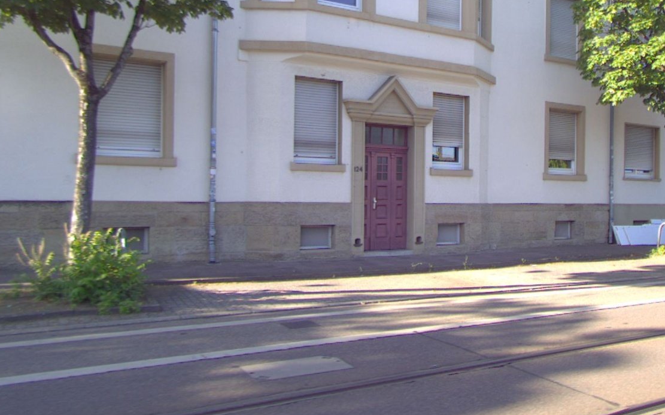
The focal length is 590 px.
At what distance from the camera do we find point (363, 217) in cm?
1333

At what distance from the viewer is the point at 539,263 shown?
12.9m

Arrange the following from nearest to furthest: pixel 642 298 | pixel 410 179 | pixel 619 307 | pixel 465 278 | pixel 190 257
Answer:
pixel 619 307 < pixel 642 298 < pixel 465 278 < pixel 190 257 < pixel 410 179

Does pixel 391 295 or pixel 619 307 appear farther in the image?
pixel 391 295

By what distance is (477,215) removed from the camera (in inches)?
566

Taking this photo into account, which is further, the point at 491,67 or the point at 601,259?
the point at 491,67

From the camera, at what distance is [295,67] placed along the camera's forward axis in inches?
478

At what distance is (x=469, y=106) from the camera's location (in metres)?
14.1

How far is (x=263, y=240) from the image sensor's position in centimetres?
1205

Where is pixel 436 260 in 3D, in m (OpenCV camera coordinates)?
(2.23, 1.08, 12.40)

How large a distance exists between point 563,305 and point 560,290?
1882mm

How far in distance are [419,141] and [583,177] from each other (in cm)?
606

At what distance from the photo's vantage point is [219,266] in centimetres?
1091

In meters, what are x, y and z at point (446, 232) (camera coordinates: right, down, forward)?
(2.79, 0.60, 14.15)

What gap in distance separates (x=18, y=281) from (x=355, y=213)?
6.46 metres

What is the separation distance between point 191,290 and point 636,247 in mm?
11869

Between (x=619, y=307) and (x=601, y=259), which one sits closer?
(x=619, y=307)

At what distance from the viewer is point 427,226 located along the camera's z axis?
13623 millimetres

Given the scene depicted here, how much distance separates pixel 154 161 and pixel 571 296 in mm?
7717

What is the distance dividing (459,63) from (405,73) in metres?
1.35

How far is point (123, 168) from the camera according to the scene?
1111 centimetres

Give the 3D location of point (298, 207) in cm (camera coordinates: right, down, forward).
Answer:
(-68, -2, 1223)

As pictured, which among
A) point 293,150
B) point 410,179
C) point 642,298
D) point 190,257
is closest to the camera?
point 642,298
